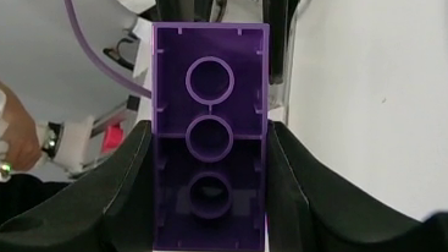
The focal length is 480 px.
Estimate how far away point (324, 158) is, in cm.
43.5
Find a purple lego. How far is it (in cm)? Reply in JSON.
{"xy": [209, 70], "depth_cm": 13.1}
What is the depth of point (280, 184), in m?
0.107
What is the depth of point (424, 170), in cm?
33.5
